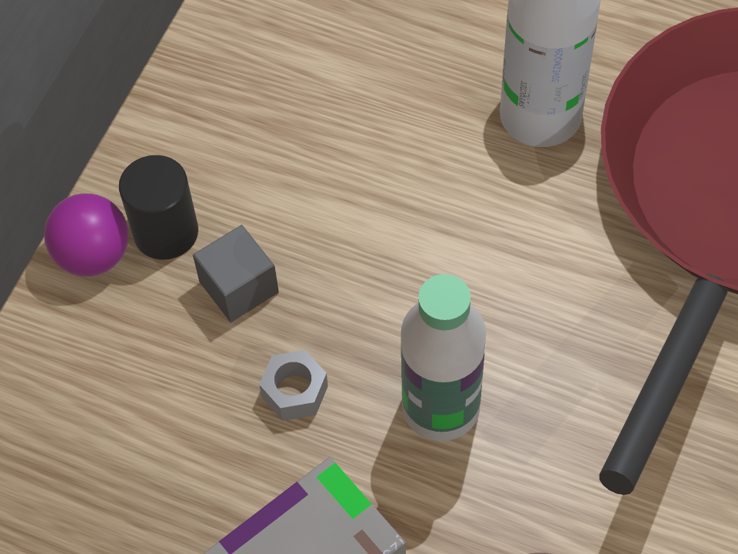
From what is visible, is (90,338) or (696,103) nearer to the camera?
(90,338)

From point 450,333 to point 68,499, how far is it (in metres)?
0.28

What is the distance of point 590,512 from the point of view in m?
1.00

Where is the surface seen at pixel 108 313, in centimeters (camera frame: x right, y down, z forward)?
(-17.8, 2.5, 107.8)

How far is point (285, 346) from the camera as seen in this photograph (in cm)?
106.2

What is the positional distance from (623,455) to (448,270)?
0.686 feet

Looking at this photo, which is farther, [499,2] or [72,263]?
[499,2]

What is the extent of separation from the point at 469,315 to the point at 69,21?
1.614 ft

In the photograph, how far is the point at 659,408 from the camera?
3.161 ft

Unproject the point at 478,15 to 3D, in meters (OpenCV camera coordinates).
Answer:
(0.083, -0.198, 1.195)

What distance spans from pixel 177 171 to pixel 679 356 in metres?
0.35

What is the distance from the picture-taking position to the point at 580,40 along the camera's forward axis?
3.397 ft

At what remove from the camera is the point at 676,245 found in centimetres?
108.8

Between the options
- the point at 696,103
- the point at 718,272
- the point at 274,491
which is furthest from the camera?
the point at 696,103

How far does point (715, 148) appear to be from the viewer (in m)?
1.13

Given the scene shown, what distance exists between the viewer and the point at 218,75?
1.17 metres

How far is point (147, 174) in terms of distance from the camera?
1.06 m
